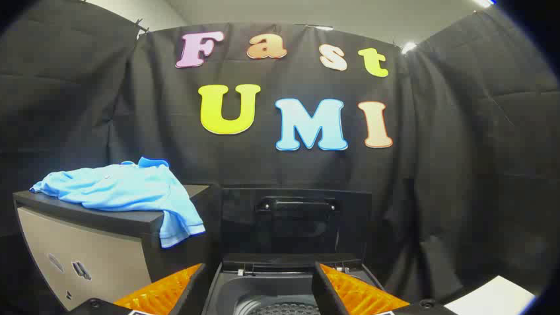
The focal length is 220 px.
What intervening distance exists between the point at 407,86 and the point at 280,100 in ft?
2.708

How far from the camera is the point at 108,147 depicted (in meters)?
0.862

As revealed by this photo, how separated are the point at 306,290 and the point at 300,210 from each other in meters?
0.231

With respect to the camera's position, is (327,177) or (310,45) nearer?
(327,177)

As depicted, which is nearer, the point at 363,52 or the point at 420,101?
the point at 420,101

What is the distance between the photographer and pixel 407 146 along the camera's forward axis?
107.2 cm

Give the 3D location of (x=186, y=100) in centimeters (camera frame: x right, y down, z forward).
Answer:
(-48.7, -36.5, 104.3)

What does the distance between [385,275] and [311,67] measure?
1.476m

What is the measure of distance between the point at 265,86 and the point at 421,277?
56.60 inches

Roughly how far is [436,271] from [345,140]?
918mm

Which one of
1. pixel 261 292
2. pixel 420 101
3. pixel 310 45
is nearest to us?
pixel 261 292

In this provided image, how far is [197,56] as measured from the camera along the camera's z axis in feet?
3.548

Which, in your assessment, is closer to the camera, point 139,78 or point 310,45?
point 139,78

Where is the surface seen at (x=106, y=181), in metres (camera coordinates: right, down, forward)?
(-0.311, 0.038, 0.296)

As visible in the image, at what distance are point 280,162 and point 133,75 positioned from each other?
101.2 centimetres

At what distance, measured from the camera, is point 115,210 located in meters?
0.225

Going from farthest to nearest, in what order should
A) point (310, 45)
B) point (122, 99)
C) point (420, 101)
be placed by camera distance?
point (310, 45) → point (420, 101) → point (122, 99)

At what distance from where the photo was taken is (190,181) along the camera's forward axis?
3.284 feet

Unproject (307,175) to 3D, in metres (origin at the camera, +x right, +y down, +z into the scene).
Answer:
(0.133, 0.100, 1.034)

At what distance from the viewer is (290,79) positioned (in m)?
1.120

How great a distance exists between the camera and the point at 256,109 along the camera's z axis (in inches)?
42.73

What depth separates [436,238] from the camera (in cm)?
79.3

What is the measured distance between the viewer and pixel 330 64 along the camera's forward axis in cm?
115.7
